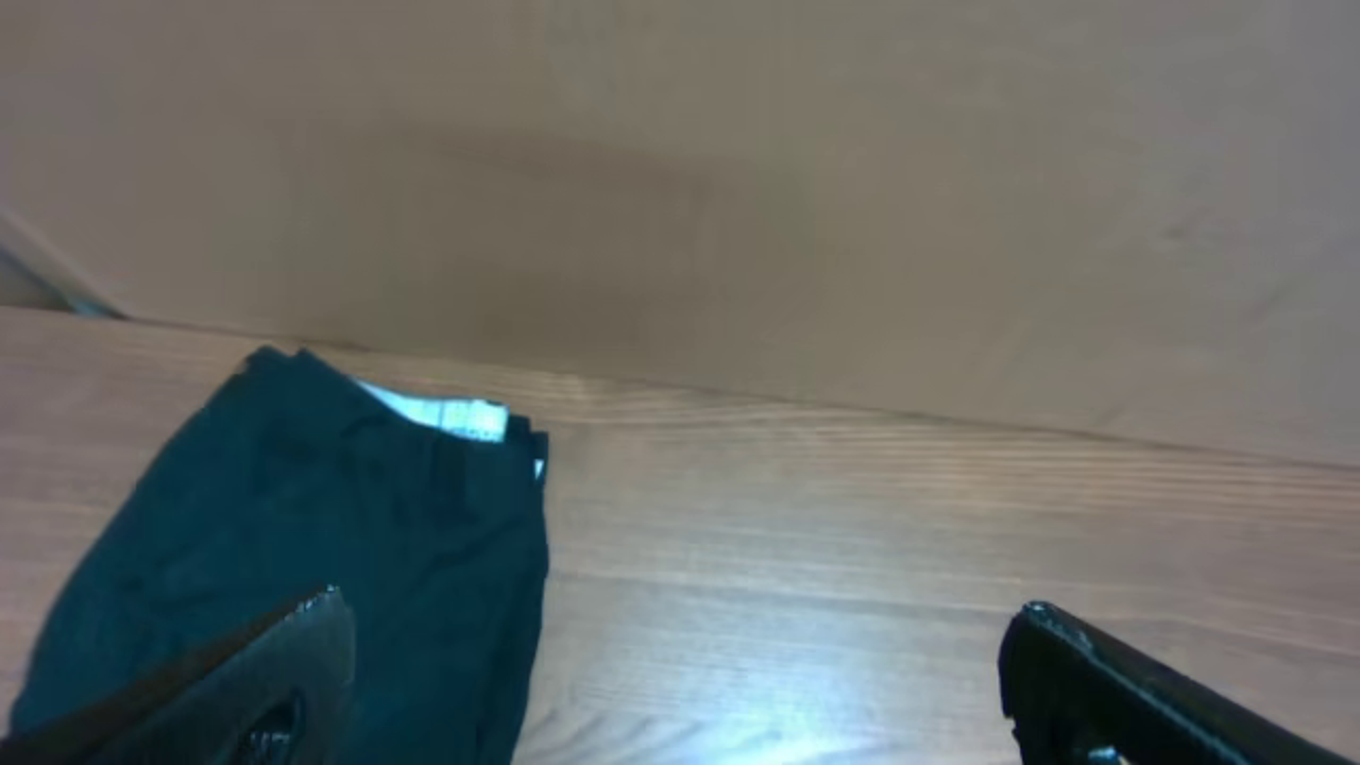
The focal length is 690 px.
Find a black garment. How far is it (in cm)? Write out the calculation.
Position in the image: (304, 491)
Opposite edges: (102, 536), (544, 576)
Size in pixels = sqrt((544 - 102)^2 + (576 - 536)^2) = 444 px
Actual size: about 27.0 cm
Distance = focal length * actual size / size in pixels = 690 * 27.0 / 444 = 42.0 cm
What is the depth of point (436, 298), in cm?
49.1
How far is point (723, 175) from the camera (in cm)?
36.7
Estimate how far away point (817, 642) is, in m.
0.48
